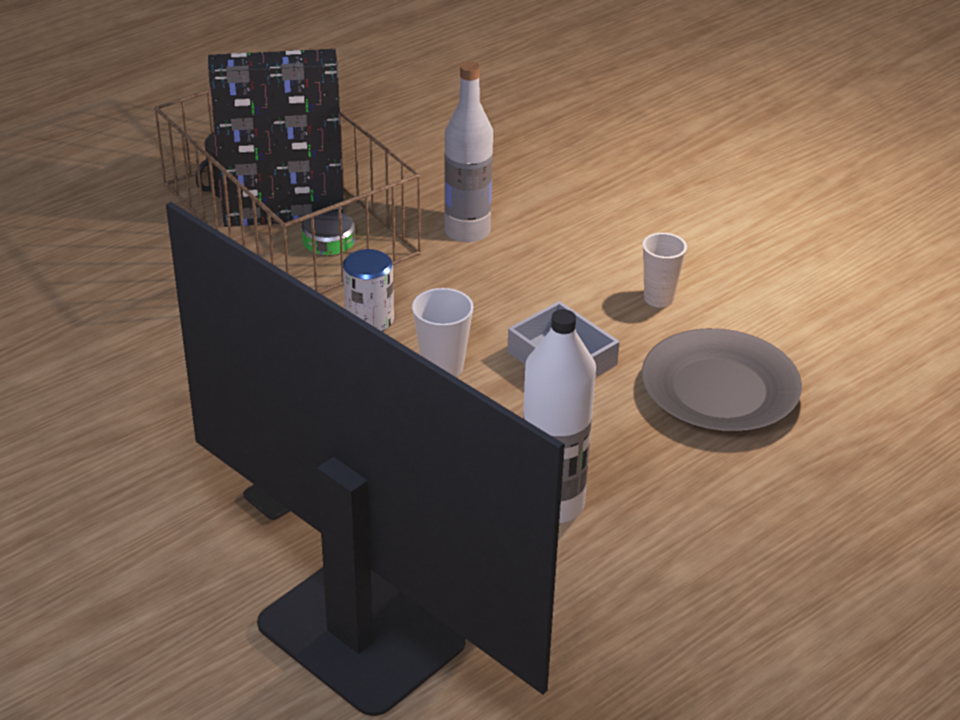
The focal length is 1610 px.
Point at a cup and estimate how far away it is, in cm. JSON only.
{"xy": [443, 327], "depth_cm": 226.8}
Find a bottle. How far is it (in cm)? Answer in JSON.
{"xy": [468, 163], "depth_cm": 252.1}
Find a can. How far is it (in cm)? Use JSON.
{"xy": [328, 233], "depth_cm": 256.8}
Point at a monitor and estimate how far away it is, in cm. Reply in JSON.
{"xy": [371, 478], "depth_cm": 177.0}
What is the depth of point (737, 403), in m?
2.311
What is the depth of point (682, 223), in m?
2.670
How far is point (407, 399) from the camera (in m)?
1.646
